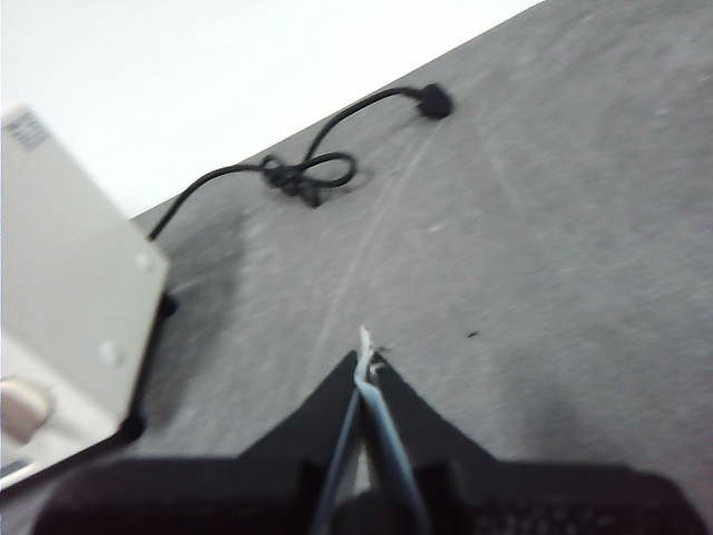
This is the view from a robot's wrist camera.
Q: Estimate the straight-line distance from the gripper tips to the oven at (67, 323). Report lengths in inches. Answer in JSON.
A: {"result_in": 9.8}
